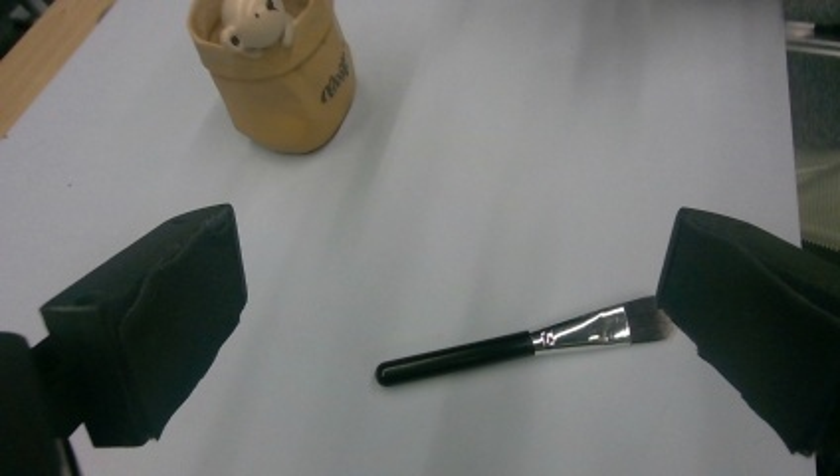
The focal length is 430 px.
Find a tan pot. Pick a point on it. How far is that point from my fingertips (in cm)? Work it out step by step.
Where the fingertips would meet: at (458, 245), depth ≈ 11.2 cm
Tan pot: at (282, 84), depth ≈ 22.4 cm
Ahead = object depth - fingertip depth = 22.4 - 11.2 = 11.2 cm
Right of the fingertips ≈ -8.2 cm
Down from the fingertips ≈ -8.2 cm
Straight-line distance = √(ahead² + right² + down²) = √(11.2² + (-8.2)² + (-8.2)²) = 16.1 cm
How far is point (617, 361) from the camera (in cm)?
20.0
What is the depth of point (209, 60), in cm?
21.6
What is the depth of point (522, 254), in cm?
22.8
